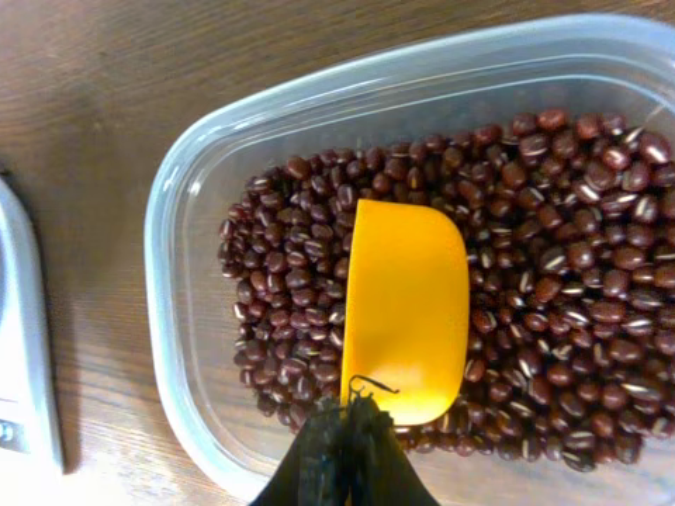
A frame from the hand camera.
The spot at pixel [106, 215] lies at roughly 28.0 cm from the camera.
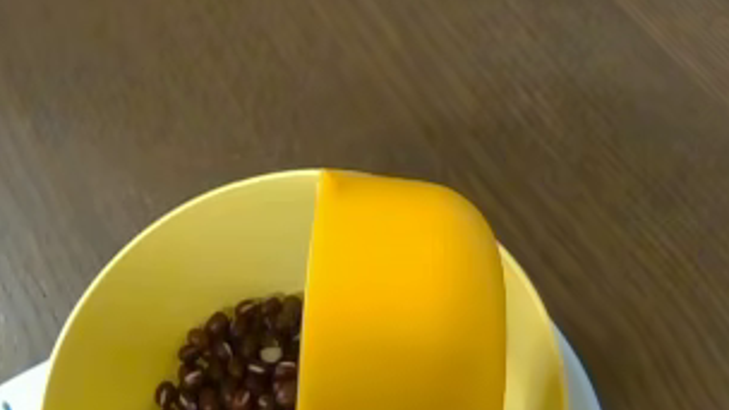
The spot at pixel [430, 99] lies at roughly 32.0 cm from the camera.
